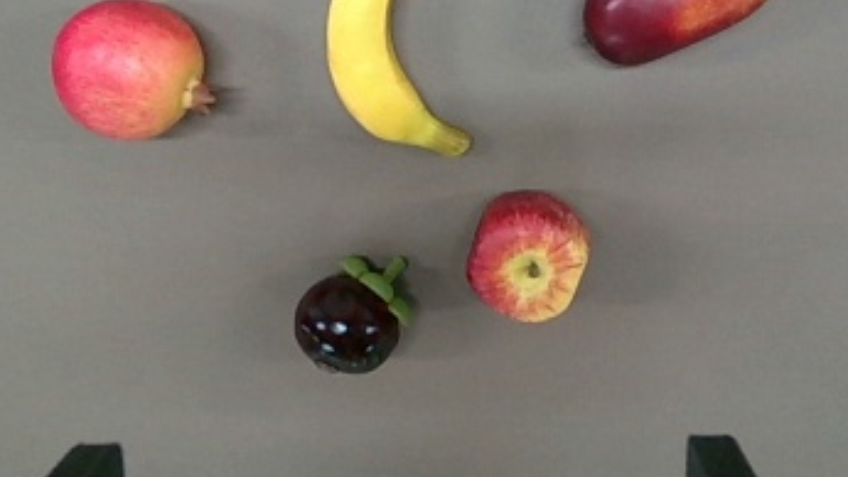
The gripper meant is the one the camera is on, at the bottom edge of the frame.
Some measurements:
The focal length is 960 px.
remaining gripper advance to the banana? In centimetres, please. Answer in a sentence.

The remaining forward travel before the fingers are even with the banana is 36.3 centimeters.

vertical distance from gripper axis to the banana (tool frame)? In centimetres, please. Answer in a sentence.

In the end effector's frame, the banana's up/down displacement from the approach line is 3.7 centimeters up.

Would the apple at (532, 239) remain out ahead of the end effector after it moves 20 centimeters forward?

yes

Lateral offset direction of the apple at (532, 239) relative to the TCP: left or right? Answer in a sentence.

With the gripper as reference, the apple at (532, 239) sits to the right.

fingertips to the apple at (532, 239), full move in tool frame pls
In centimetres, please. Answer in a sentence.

The fingertips will meet the apple at (532, 239) after a gripper-frame move of 4.2 centimeters to the right, 4.2 centimeters down and 34.4 centimeters forward.

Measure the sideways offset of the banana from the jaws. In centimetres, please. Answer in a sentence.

The side-to-side move that centers the gripper on the banana is 4.4 centimeters to the left.

